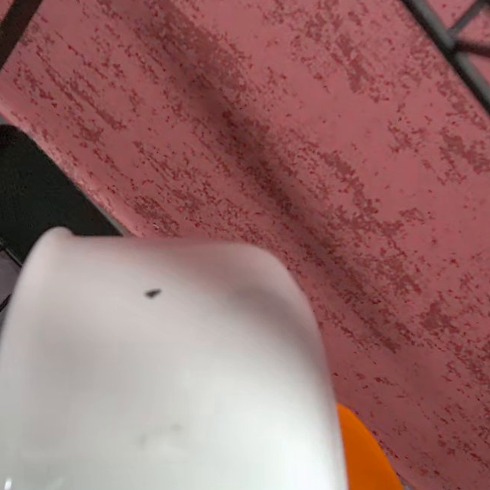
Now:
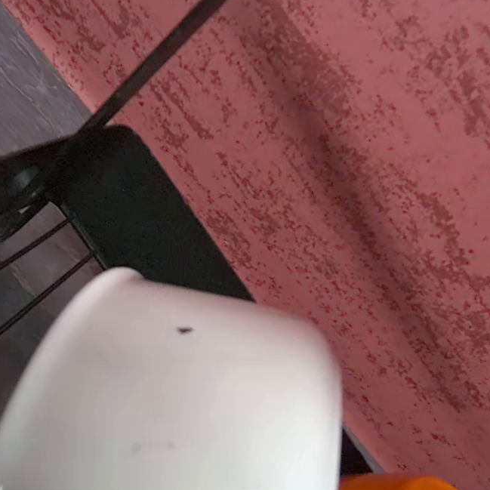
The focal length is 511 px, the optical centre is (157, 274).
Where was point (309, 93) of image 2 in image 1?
[206, 74]
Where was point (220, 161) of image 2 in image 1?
[136, 150]
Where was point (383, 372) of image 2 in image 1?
[321, 326]
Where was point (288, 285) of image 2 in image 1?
hidden
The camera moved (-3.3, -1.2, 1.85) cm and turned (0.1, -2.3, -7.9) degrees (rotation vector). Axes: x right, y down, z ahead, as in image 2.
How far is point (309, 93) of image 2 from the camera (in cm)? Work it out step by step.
In image 1: (206, 74)
Lens distortion: small, but non-square pixels can throw off triangulation
Depth ≈ 32.9 cm
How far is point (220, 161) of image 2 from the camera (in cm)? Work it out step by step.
In image 1: (136, 150)
Lens distortion: small, but non-square pixels can throw off triangulation
Depth ≈ 36.7 cm
